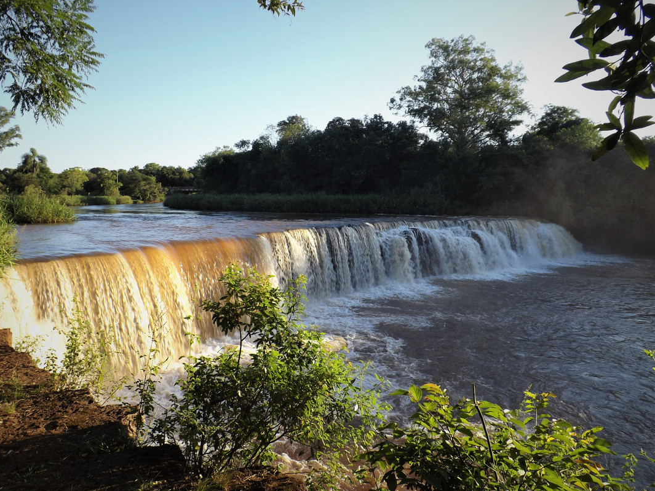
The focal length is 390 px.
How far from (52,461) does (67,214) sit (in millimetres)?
13229

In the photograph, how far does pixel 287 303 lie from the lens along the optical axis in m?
2.87

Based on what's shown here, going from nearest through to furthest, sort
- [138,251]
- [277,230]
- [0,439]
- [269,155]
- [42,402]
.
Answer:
[0,439] → [42,402] → [138,251] → [277,230] → [269,155]

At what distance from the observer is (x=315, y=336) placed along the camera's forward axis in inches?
102

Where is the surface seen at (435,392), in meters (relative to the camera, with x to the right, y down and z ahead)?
(0.51, 0.70, 1.86)

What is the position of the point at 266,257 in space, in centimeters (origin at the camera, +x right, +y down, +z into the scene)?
(-151, 30, 975)

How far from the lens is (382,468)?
1.46 meters

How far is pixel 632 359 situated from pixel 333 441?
6.33 metres

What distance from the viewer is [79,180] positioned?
5084cm

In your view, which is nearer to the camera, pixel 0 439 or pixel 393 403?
pixel 0 439

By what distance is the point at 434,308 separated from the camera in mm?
9778

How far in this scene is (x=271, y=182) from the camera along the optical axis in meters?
34.4

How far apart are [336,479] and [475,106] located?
96.0ft

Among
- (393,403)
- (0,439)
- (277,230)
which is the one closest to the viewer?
(0,439)

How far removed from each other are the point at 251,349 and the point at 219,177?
3326 cm

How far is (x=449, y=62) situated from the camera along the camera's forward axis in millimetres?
28643

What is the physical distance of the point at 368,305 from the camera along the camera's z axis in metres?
10.2

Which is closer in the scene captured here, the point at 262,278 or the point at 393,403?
the point at 262,278

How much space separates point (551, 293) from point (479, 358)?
6.00 metres

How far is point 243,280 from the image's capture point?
2.53 meters

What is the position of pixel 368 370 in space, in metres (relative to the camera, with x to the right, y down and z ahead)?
(0.65, 2.01, 6.33)

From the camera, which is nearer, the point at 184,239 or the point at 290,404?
the point at 290,404

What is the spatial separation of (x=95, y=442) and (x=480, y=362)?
5602 millimetres
